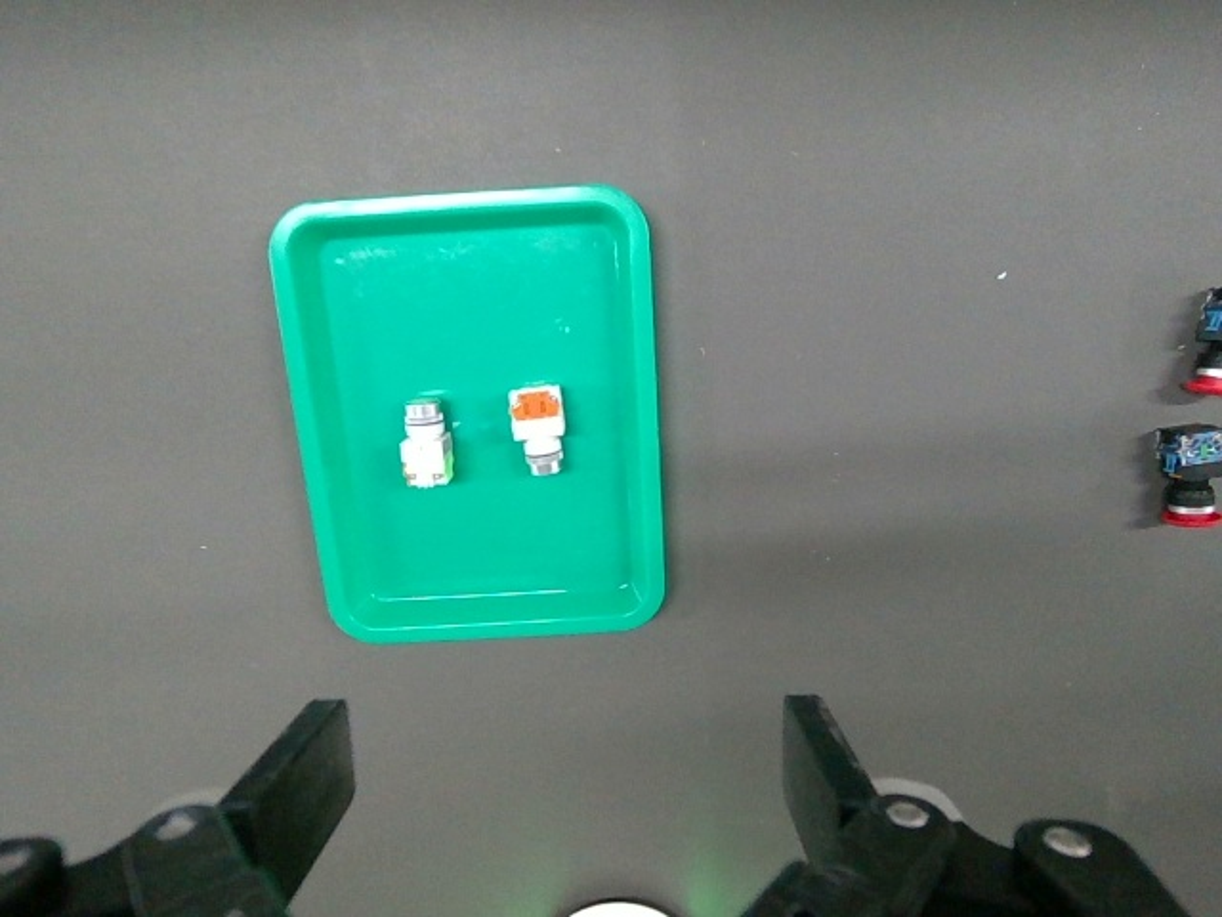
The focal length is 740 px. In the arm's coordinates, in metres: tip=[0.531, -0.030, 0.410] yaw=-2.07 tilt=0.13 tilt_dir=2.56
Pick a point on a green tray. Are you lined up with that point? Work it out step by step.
Green tray: pixel (461, 300)
Spot straight below the gripper: (609, 429)
Gap right in the image ~ -0.107 m
Gap up in the image ~ 0.099 m
Image right, in the arm's axes = (cos(yaw), sin(yaw)) = (cos(-2.07), sin(-2.07)) = (-0.479, -0.878)
Image up, in the arm's axes = (-sin(yaw), cos(yaw)) = (0.878, -0.479)
Move = gap right * image right + gap up * image up = -0.107 * (-0.479, -0.878) + 0.099 * (0.878, -0.479) = (0.138, 0.047) m
Target = tip + move = (0.531, -0.030) + (0.138, 0.047) = (0.669, 0.017) m
Distance to move = sqrt(0.138**2 + 0.047**2) = 0.146 m
Lined up (within 0.02 m)? 0.146 >= 0.02, so no
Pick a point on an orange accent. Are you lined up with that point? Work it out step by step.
Orange accent: pixel (531, 405)
Spot straight below the gripper: (609, 429)
Gap right in the image ~ -0.055 m
Gap up in the image ~ 0.024 m
Image right, in the arm's axes = (cos(yaw), sin(yaw)) = (cos(-2.07), sin(-2.07)) = (-0.479, -0.878)
Image up, in the arm's axes = (-sin(yaw), cos(yaw)) = (0.878, -0.479)
Move = gap right * image right + gap up * image up = -0.055 * (-0.479, -0.878) + 0.024 * (0.878, -0.479) = (0.047, 0.037) m
Target = tip + move = (0.531, -0.030) + (0.047, 0.037) = (0.578, 0.007) m
Distance to move = sqrt(0.047**2 + 0.037**2) = 0.060 m
Lined up (within 0.02 m)? 0.060 >= 0.02, so no
